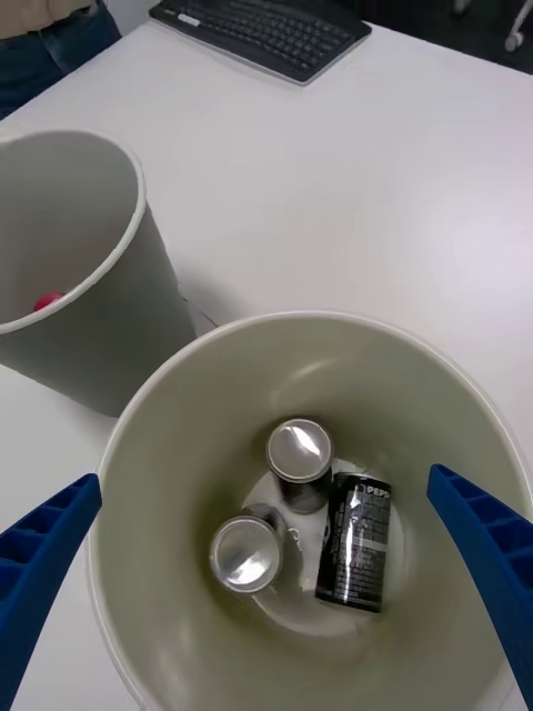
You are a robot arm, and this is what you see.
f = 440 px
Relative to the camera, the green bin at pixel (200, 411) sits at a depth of 29 centimetres.
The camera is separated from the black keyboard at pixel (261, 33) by 75 centimetres.
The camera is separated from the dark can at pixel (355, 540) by 35 centimetres.
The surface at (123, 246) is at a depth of 29 centimetres.
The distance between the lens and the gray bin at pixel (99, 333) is 32 centimetres.
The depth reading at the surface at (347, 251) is 54 centimetres.
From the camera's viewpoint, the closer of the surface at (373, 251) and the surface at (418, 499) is the surface at (418, 499).
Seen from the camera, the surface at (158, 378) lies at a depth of 25 centimetres.
